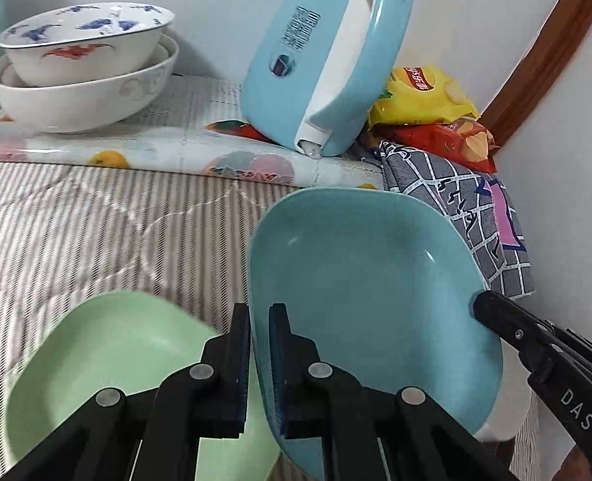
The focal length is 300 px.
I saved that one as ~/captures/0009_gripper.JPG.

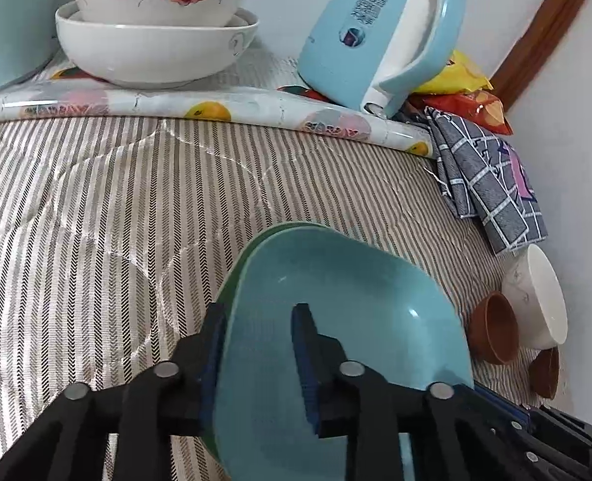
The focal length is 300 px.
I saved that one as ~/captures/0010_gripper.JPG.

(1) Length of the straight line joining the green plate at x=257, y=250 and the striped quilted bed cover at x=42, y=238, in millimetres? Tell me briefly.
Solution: roughly 132 millimeters
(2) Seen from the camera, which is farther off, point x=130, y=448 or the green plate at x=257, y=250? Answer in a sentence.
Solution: The green plate at x=257, y=250, it's more distant.
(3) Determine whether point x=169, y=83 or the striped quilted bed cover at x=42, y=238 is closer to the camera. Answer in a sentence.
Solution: The striped quilted bed cover at x=42, y=238 is the nearer one.
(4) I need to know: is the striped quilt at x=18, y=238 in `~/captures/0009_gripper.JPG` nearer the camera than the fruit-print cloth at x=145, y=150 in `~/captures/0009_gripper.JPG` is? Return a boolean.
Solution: True
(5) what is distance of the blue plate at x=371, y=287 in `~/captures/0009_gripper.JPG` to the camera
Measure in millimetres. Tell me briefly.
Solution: Around 173 millimeters.
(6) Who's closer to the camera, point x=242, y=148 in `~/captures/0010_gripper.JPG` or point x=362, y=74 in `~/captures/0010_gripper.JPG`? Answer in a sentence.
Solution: The nearer one is point x=242, y=148 in `~/captures/0010_gripper.JPG`.
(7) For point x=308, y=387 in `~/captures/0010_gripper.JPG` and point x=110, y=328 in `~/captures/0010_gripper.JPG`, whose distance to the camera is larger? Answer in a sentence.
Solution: My answer is point x=110, y=328 in `~/captures/0010_gripper.JPG`.
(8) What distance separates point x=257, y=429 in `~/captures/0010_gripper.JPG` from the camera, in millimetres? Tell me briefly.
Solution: 107 millimeters or so.
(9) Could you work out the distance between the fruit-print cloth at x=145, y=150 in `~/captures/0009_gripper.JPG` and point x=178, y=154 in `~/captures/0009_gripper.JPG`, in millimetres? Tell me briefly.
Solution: About 29 millimeters, straight-line.
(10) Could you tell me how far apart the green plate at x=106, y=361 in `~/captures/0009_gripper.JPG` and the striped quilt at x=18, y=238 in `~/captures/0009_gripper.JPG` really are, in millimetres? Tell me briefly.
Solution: Straight line: 124 millimeters.
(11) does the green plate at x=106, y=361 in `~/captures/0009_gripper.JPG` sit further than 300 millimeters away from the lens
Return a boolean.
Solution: False
